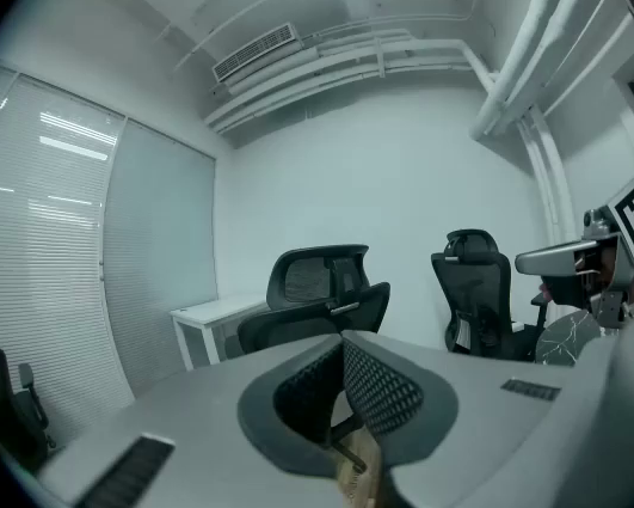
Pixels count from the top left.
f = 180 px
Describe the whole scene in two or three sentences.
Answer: This is a wide, distorted view of a white-walled office room with dark mesh-backed chairs and pale tables. Glass panels with blinds line the left side, and white pipes run along the ceiling and down the right. Part of some mechanical equipment shows at the right edge.
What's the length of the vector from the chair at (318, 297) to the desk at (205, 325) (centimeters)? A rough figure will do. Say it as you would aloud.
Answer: One hundred four centimetres.
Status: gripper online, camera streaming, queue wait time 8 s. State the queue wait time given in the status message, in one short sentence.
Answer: The queue wait time is 8 s.
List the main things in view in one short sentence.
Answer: Office chairs, pale tables, glass panels with blinds, white pipes and a ceiling vent are in view.
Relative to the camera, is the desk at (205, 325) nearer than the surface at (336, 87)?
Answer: Yes.
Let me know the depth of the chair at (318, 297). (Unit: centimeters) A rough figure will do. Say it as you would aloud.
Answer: Forty-six centimetres.
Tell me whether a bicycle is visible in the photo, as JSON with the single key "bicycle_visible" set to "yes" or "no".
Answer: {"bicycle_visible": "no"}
